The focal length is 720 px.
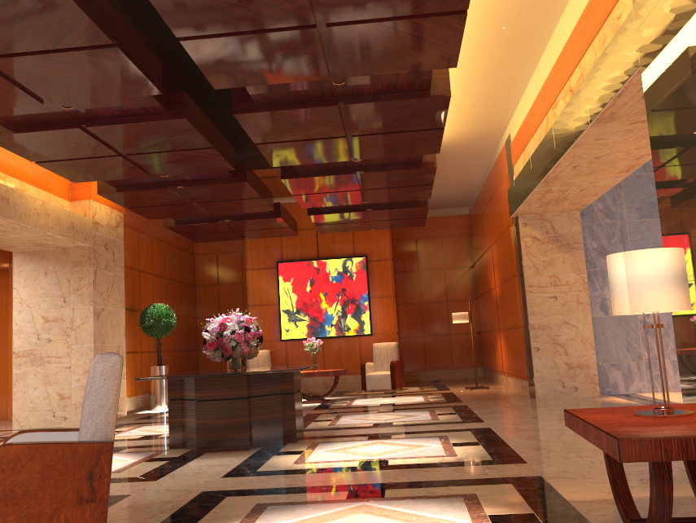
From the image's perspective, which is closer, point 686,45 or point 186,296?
point 686,45

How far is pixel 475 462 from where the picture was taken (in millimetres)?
5523

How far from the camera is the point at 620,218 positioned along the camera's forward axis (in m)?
10.9

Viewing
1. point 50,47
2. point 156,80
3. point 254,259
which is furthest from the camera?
point 254,259

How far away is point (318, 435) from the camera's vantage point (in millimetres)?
7820

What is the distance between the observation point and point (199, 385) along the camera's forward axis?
7038 mm

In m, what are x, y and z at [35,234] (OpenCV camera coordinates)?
(-4.36, -0.38, 9.99)

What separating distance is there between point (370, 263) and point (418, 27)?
411 inches

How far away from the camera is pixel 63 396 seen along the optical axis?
11097 mm

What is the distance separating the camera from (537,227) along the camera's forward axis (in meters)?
10.9

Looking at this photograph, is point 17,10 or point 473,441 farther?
point 473,441

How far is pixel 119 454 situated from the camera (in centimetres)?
719

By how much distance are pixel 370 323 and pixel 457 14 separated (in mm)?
10716

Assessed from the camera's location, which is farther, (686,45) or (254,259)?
(254,259)

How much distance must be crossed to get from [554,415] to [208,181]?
549cm

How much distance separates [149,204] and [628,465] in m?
8.15

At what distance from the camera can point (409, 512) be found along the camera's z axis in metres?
4.03

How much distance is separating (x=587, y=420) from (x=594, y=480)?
160 cm

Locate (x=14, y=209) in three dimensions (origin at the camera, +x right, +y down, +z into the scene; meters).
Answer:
(-4.22, -0.65, 9.04)

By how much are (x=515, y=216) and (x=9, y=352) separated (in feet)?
29.4

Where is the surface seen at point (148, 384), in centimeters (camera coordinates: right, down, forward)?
(-397, 244, 1438)

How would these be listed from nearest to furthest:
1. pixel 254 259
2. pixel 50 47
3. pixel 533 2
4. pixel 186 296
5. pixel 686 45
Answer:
1. pixel 686 45
2. pixel 50 47
3. pixel 533 2
4. pixel 254 259
5. pixel 186 296

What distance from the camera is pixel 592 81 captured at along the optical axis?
20.3 feet
